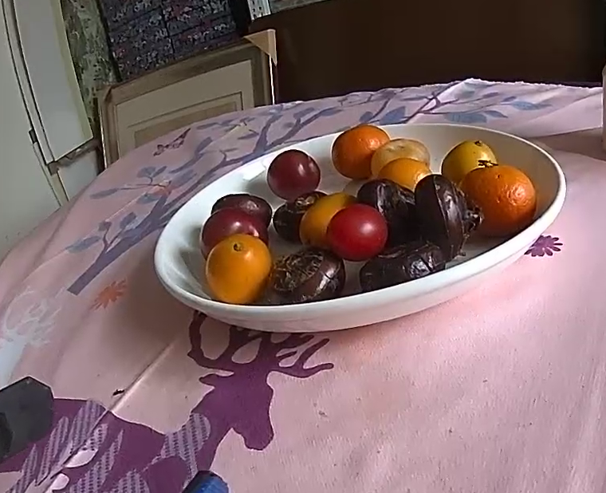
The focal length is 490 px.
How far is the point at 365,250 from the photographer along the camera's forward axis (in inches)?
9.50

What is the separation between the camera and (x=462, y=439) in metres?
0.17

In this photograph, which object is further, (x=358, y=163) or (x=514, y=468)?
(x=358, y=163)

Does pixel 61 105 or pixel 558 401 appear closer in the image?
pixel 558 401

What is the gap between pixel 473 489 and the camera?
147 millimetres

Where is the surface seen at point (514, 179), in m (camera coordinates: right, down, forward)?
(0.113, -0.040, 0.249)

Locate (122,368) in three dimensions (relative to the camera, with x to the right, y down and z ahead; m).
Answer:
(-0.110, 0.066, 0.272)

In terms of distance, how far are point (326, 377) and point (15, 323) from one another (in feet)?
1.00

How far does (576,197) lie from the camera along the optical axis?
0.30 metres

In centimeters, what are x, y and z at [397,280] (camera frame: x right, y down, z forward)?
(4.3, 1.5, 21.9)

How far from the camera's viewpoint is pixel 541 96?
1.653ft

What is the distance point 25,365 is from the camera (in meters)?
0.32

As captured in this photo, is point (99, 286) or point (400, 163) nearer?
point (400, 163)

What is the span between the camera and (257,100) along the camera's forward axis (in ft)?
4.26

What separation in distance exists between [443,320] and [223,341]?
0.390ft

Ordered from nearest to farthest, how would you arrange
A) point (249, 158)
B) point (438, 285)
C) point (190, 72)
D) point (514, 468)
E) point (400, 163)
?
1. point (514, 468)
2. point (438, 285)
3. point (400, 163)
4. point (249, 158)
5. point (190, 72)

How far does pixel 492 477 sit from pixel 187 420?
0.14 m

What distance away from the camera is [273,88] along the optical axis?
1.27 metres

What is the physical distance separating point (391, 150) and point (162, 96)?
1.26 m

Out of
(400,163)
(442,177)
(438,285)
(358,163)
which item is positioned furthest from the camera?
(358,163)

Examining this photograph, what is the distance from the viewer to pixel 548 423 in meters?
0.16

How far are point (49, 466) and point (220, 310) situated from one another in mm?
130

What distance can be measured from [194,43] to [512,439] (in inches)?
61.08
